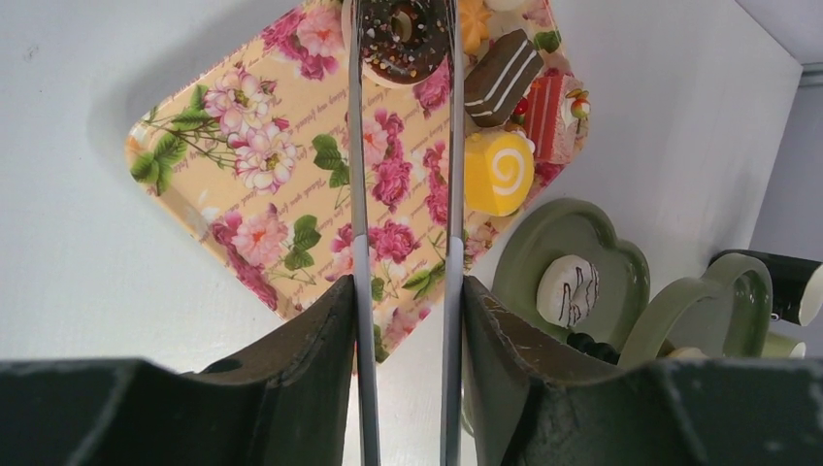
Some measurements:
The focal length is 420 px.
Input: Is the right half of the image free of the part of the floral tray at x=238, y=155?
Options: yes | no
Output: yes
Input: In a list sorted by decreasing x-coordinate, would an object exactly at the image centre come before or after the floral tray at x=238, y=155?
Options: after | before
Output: before
